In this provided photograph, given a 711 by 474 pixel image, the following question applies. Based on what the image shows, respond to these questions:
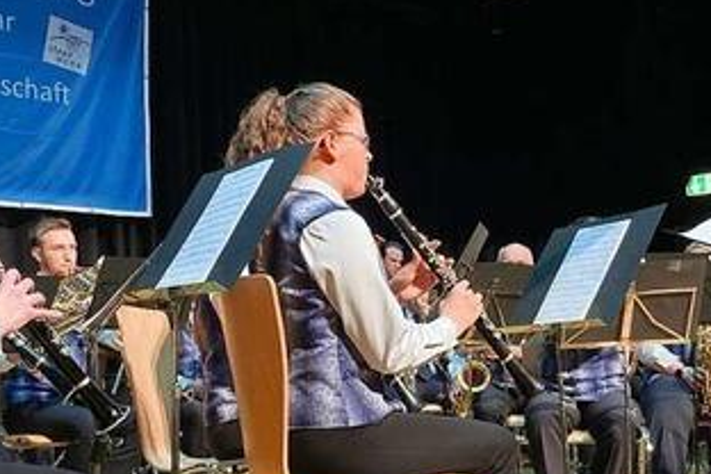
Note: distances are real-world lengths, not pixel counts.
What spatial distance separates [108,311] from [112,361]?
3724 millimetres

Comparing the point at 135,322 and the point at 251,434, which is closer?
the point at 251,434

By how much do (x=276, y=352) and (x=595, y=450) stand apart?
276cm

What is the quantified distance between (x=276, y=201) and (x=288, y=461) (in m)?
0.76

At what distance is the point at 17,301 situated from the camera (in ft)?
6.92

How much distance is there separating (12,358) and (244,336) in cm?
201

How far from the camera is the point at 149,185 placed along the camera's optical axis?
25.6 ft

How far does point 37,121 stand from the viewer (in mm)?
7317

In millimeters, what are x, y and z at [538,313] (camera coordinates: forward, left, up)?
(3136, -460, -192)

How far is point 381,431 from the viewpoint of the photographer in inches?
105

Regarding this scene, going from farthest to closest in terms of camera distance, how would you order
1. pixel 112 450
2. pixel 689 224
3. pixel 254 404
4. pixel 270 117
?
1. pixel 689 224
2. pixel 112 450
3. pixel 270 117
4. pixel 254 404

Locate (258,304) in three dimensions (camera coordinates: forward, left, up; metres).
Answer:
(2.52, 0.19, -0.14)

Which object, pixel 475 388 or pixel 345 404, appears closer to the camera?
pixel 345 404

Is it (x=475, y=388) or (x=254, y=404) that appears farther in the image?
(x=475, y=388)

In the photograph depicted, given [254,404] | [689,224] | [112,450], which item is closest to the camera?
[254,404]

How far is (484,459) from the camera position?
275 cm

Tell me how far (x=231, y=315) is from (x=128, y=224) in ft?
17.7

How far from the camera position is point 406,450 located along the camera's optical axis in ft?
8.68

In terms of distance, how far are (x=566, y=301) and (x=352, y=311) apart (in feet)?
2.26

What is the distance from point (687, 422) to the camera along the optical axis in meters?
5.40

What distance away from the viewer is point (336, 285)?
8.71 ft

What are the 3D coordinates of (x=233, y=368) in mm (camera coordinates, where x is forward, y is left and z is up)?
(2645, 257, -277)

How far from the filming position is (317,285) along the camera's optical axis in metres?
2.70
